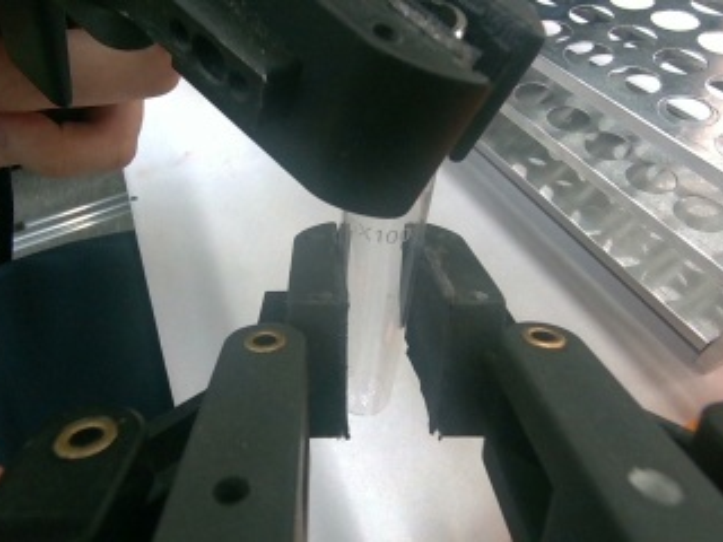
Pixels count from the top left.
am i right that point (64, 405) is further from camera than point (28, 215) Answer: No.
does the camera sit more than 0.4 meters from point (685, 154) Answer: No.
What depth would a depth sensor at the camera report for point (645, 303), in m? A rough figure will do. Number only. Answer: 0.21
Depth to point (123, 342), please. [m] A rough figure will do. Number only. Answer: 0.26
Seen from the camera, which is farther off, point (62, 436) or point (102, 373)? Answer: point (102, 373)
